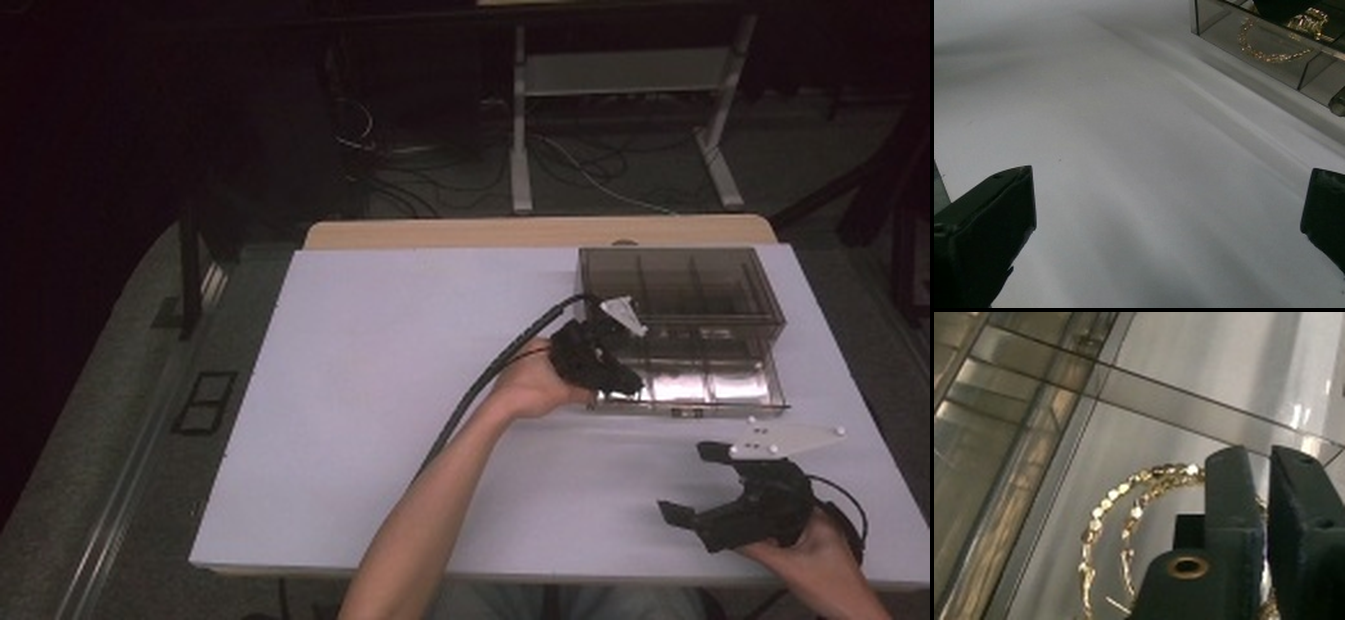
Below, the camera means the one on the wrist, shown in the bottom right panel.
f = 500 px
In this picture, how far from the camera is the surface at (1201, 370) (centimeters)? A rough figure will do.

18

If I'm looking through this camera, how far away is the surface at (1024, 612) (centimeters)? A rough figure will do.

15

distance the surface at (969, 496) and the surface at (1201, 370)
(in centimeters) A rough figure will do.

9

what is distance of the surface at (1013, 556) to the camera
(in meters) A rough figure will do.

0.16

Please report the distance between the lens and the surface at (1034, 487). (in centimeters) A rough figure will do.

16

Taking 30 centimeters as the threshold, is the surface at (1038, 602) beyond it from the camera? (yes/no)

No.

